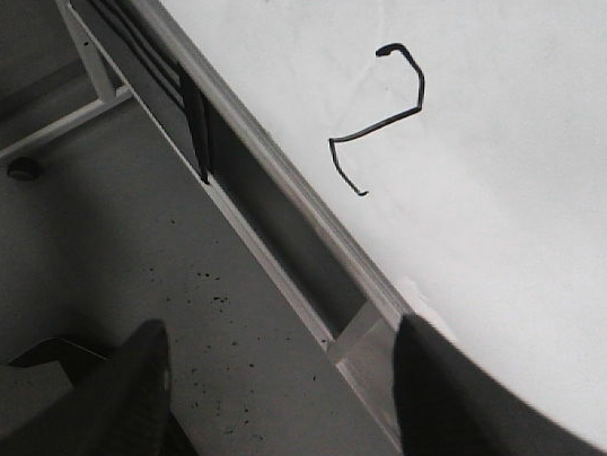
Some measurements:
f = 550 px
Prompt: depth from camera for the spot at (483, 364)
Give it in centimeters. Answer in a sentence.
Response: I'd say 32.0 cm.

Prompt: Is distance camera to the spot at (264, 391) smaller than 90 cm? (yes/no)
Response: No.

Prompt: Of the spot at (343, 335) and the spot at (445, 37), which has the smaller depth? Answer in a sentence.
Response: The spot at (445, 37) sits closer.

Prompt: What is the true 3D distance from the spot at (38, 90) to the spot at (483, 364)? Give it in centimeters. Answer in a sentence.
Response: It comes to 127.9 cm.

